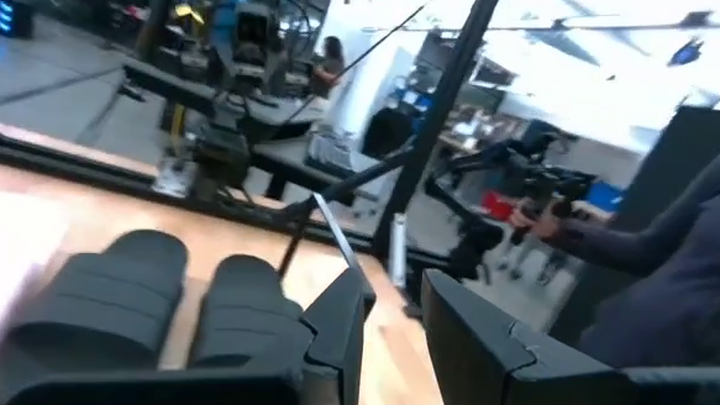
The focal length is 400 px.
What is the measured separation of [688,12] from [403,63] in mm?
2750

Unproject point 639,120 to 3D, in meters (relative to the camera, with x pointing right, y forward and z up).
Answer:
(2.901, 4.162, 0.852)

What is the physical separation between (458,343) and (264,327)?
0.865 feet

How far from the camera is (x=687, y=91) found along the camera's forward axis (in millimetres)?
3973

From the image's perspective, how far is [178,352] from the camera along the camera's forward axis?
330mm

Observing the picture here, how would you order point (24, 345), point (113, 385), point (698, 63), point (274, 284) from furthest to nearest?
point (698, 63) > point (274, 284) > point (24, 345) > point (113, 385)

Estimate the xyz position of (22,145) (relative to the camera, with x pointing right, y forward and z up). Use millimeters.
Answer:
(-544, 636, 93)

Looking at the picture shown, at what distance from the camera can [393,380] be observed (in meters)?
0.482

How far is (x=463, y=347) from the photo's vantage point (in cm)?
7.5

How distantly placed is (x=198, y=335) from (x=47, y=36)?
260.94 inches

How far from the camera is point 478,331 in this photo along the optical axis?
0.228 ft

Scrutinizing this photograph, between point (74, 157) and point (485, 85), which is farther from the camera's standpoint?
point (485, 85)

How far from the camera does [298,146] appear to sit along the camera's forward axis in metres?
1.233

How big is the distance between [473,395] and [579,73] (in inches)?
200.40

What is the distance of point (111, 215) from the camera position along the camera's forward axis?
1.904 ft

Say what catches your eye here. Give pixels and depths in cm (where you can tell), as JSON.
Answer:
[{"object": "dark sleeve", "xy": [646, 247]}, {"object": "black slides", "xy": [143, 309], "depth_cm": 28.3}]

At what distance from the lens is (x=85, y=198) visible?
595 millimetres

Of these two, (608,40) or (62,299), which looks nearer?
(62,299)
